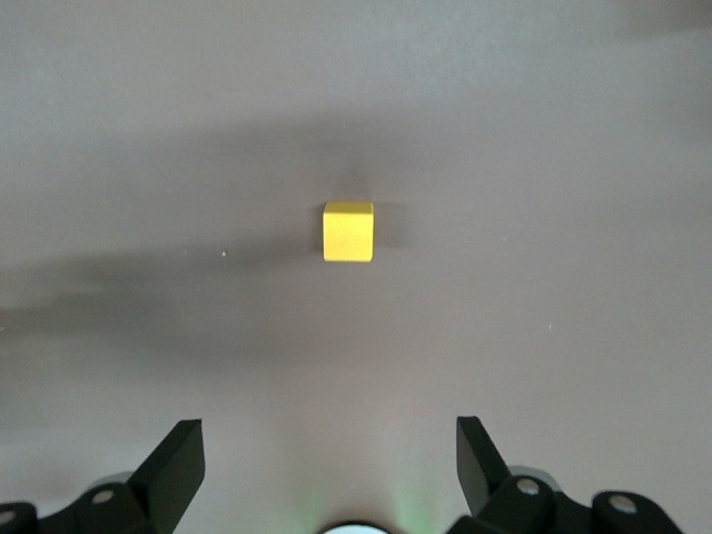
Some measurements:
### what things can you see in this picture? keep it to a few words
a yellow block, black gripper fingers, grey surface

### What's farther from the viewpoint: the block at x=347, y=230 or the spot at x=286, y=258? Tell me briefly.
the spot at x=286, y=258

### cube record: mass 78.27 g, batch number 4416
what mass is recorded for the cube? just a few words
78.27 g

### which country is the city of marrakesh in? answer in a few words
it's in morocco

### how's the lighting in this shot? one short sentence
the light is soft and a bit dim, with faint shadows on the surface.

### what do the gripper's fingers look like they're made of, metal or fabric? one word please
metal

